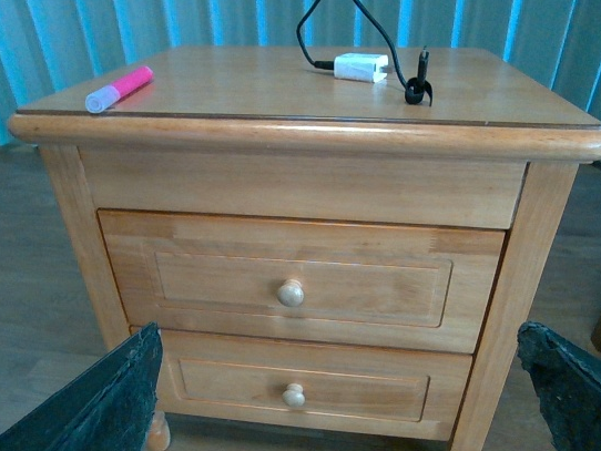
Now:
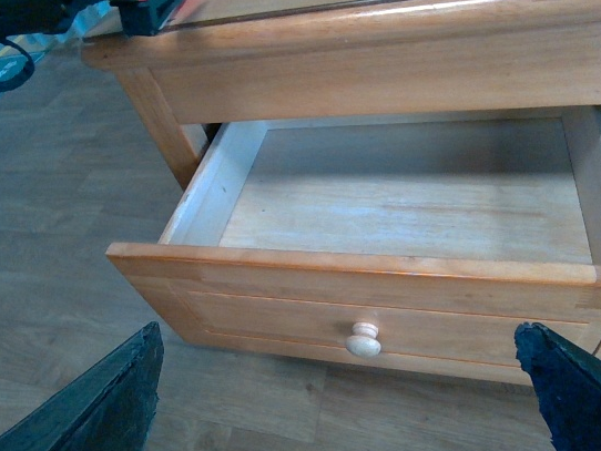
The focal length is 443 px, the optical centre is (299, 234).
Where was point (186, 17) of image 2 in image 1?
[126, 108]
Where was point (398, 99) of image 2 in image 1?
[308, 204]
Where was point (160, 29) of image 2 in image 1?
[98, 113]
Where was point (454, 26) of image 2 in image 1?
[357, 146]
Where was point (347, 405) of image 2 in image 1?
out of view
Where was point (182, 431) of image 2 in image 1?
out of view
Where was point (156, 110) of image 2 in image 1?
[75, 189]
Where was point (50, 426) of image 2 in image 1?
on the gripper
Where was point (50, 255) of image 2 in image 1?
out of view
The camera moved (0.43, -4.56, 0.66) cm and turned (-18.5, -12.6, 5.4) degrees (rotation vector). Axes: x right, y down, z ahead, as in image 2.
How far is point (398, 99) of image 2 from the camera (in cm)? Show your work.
Same point in image 1: (308, 204)
Lens distortion: small
Corrected for the turn = (308, 204) rotated by (18.5, 12.6, -5.4) degrees = (403, 42)
Parallax in y = 42 - 99 = -57 px
Pixels from centre = 42 - 234 = -192 px
Depth = (focal length * move down - pixels from centre * move ahead) / parallax = (443 * (-4.56) - (-192) * 0.66) / (-57) = (-2020.08 - (-126.72)) / (-57) = -1893.36 / (-57) = 33.2 cm
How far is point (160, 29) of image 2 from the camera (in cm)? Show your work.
Same point in image 1: (98, 113)
Lens distortion: small
Corrected for the turn = (98, 113) rotated by (18.5, 12.6, -5.4) degrees = (169, -27)
Parallax in y = -27 - 29 = -56 px
Pixels from centre = -27 - 234 = -261 px
Depth = (focal length * move down - pixels from centre * move ahead) / parallax = (443 * (-4.56) - (-261) * 0.66) / (-56) = (-2020.08 - (-172.26)) / (-56) = -1847.82 / (-56) = 33.0 cm
